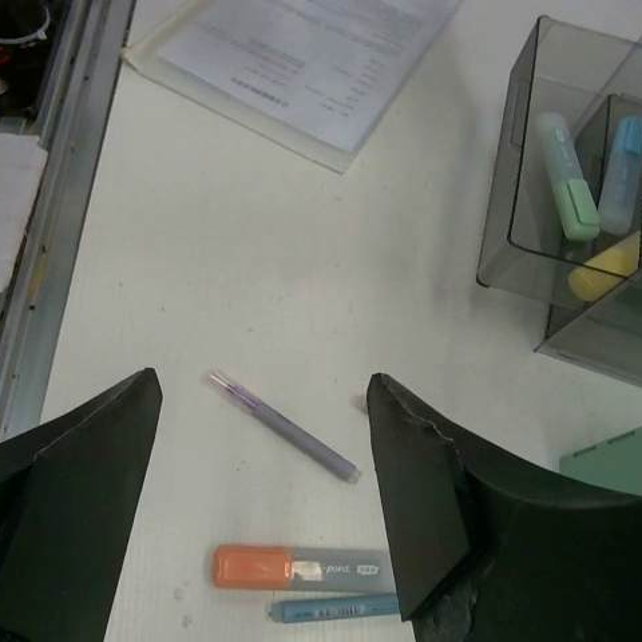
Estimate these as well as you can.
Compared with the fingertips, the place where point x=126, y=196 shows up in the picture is higher.
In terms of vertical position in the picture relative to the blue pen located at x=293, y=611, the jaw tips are further up.
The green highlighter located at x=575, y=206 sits 37.0 centimetres from the camera.
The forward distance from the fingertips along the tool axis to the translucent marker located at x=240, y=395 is 10.9 centimetres.
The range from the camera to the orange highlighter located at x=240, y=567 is 30.0 centimetres.
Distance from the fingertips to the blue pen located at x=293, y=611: 20.9 centimetres.
